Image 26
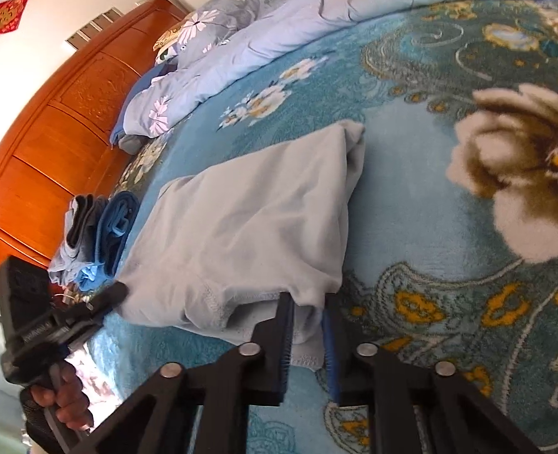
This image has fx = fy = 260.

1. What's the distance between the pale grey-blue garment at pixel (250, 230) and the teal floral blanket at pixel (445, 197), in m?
Close to 0.13 m.
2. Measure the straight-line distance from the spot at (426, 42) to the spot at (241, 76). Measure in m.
Estimated: 0.42 m.
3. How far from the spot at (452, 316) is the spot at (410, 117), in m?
Around 0.16 m.
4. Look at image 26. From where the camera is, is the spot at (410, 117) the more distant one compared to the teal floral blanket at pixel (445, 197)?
yes
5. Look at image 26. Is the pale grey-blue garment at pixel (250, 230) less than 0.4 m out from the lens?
yes
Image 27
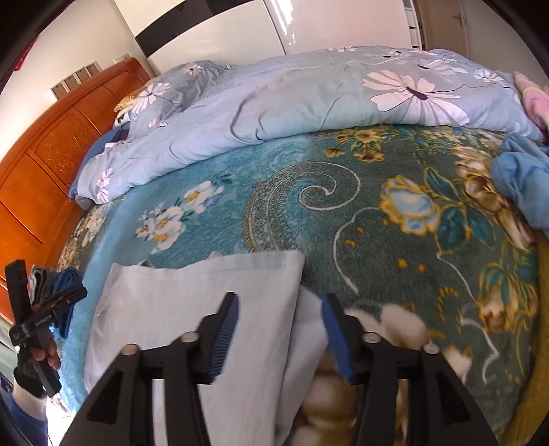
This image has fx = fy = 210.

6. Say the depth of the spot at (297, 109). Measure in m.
It's roughly 0.32 m from the lens.
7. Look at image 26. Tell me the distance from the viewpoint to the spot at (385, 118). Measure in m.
0.20 m.
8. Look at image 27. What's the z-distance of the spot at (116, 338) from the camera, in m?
Around 0.21 m.
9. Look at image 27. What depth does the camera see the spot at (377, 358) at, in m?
Roughly 0.06 m.
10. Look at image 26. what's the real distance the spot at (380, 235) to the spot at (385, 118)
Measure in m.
~0.11 m
